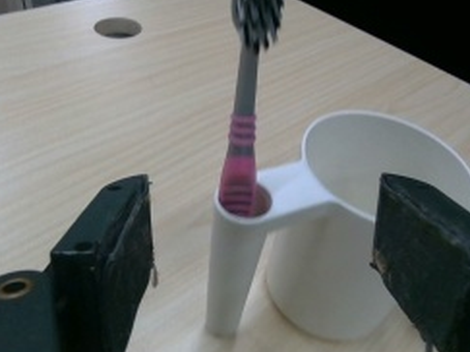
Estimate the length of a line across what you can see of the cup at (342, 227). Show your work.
Real span ≈ 11.5 cm
Opposite edges: (339, 339), (347, 113)
Apparent span = sqrt((347 - 339)^2 + (339 - 113)^2) = 226 px
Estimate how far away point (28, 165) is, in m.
0.285
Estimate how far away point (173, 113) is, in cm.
35.0
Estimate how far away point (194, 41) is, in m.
0.449
